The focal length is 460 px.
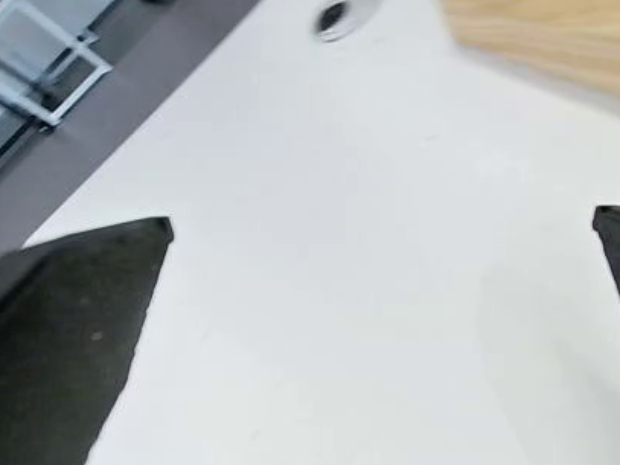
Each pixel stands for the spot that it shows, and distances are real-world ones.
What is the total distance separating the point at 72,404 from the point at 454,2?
8.31 inches

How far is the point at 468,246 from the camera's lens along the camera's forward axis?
0.160 metres

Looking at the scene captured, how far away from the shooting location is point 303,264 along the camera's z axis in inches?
8.12

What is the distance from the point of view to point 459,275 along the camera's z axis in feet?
0.513

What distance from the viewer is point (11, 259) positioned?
6.9cm

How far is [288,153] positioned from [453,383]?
0.532 feet

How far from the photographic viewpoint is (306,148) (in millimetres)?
252

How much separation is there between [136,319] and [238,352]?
0.394ft

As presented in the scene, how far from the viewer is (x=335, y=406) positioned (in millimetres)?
160

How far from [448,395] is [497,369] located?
0.054 feet

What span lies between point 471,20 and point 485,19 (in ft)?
0.037

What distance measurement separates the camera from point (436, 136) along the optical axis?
197mm

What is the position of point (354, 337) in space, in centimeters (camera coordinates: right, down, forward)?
(1.7, 3.8, 17.0)

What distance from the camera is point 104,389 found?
0.260ft

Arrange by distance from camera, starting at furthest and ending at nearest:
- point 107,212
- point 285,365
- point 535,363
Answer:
point 107,212, point 285,365, point 535,363

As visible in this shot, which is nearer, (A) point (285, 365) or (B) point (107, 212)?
(A) point (285, 365)

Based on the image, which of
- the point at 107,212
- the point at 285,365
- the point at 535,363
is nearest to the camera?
the point at 535,363

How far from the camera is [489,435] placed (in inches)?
4.95

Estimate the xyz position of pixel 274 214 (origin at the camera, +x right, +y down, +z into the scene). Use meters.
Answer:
(-0.017, -0.010, 0.238)

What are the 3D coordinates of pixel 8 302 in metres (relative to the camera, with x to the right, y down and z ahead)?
(-0.036, 0.008, 0.061)

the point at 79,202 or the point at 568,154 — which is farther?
the point at 79,202

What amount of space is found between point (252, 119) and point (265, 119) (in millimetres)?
15

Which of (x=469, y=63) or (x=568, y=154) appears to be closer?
(x=568, y=154)
